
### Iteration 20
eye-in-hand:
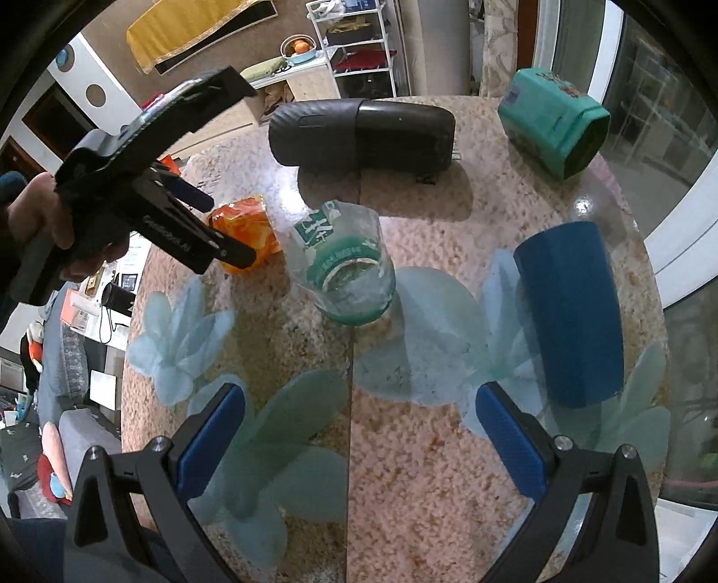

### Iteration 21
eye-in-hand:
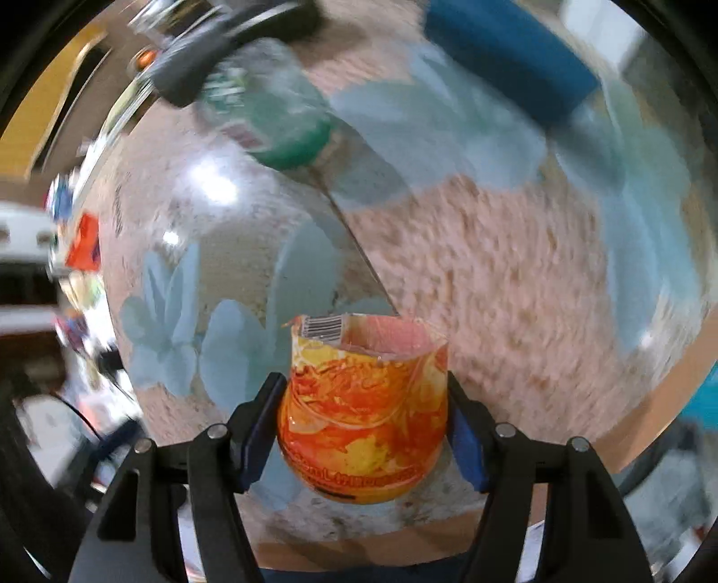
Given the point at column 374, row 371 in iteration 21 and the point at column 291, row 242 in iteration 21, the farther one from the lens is the point at column 291, row 242 in iteration 21.
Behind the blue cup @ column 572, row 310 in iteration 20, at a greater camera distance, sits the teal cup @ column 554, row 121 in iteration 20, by 2.9 centimeters.
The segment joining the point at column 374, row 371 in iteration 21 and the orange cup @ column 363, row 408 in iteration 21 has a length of 1.1 centimeters.
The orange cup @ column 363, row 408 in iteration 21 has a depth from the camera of 7.4 centimeters.
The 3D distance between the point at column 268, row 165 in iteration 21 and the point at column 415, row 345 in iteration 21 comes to 15.5 centimeters.
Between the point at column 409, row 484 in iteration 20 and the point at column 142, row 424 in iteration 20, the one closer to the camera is the point at column 409, row 484 in iteration 20.
